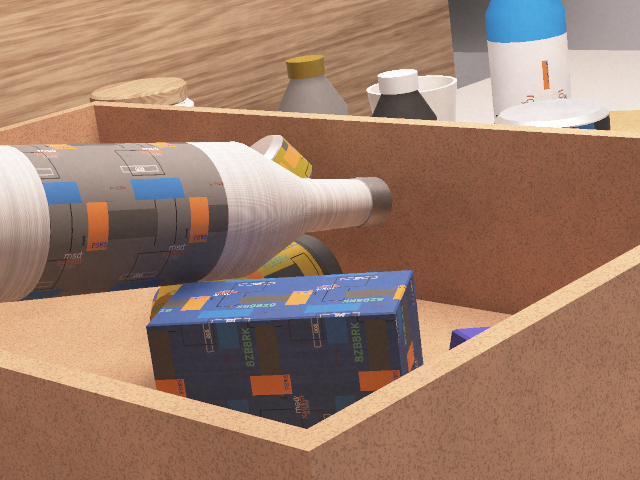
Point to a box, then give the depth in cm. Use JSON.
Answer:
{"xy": [287, 342], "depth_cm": 69.7}

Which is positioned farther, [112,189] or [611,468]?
[112,189]

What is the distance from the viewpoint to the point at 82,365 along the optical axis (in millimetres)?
897

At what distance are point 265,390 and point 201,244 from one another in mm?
87

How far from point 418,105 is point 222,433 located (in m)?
0.636

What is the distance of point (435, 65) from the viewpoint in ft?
6.232

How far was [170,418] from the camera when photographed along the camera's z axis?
49.5 cm

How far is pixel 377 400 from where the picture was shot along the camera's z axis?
1.584 ft

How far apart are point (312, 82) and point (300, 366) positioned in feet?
1.517

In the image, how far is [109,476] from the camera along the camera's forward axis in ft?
1.744

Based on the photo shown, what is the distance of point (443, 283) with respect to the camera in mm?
920

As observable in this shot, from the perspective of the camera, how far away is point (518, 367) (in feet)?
1.741

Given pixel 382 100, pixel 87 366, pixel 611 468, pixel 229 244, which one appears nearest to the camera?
pixel 611 468

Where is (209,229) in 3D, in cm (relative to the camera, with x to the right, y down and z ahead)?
(-5.7, -0.5, 74.4)

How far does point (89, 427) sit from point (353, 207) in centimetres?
34.8

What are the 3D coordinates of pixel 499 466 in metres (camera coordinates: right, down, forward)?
(0.066, 0.083, 0.528)

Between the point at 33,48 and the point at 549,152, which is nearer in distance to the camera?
the point at 549,152

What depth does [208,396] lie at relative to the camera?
0.714 m
